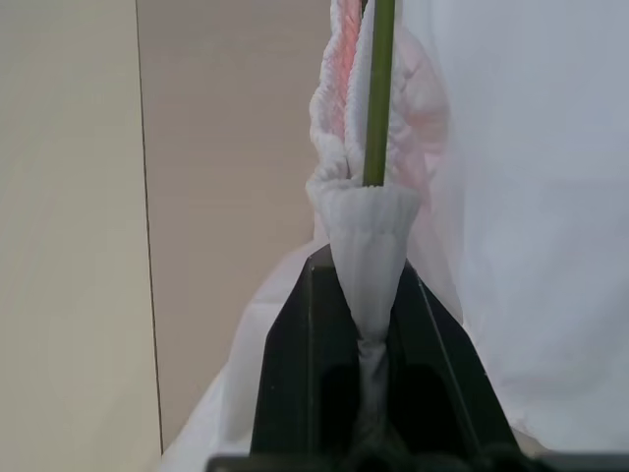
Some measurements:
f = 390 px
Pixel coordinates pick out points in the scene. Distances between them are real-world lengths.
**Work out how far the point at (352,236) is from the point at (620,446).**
About 18 centimeters.

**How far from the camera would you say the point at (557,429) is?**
Close to 17 centimeters.

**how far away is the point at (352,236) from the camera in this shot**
6 centimeters or so.

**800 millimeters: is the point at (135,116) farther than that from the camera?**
nope

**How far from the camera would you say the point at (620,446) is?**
I'd estimate 16 centimeters.

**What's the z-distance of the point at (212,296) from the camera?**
It's about 25 centimeters away.

